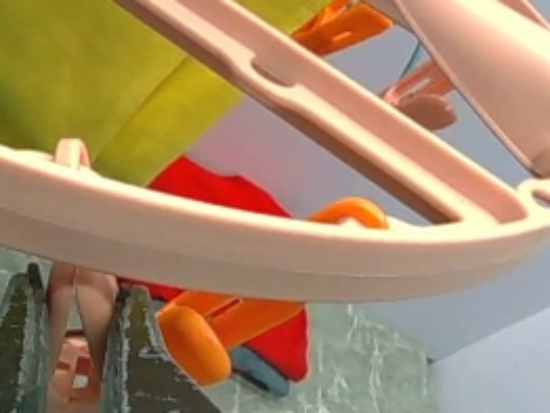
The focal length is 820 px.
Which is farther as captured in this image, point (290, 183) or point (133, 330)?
point (290, 183)

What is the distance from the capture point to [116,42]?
1.551 ft

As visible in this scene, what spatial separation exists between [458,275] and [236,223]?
0.052 meters

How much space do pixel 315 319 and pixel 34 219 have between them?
0.932 m

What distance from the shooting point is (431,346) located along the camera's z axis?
3.981 feet

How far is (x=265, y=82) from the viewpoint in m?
0.178

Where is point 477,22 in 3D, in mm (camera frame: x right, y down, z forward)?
(49, -46, 214)

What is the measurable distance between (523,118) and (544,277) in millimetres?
939

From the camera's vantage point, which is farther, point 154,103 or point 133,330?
point 154,103

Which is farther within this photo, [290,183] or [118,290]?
[290,183]

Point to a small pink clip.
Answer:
[68, 361]

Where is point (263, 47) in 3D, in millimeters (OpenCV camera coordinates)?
(-3, -35, 181)

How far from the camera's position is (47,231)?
107 mm

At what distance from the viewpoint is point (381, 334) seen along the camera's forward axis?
1.136 meters

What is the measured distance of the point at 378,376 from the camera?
1.071m

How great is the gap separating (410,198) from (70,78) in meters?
0.356

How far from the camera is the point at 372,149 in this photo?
0.577 feet

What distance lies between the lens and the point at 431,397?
115.3 cm
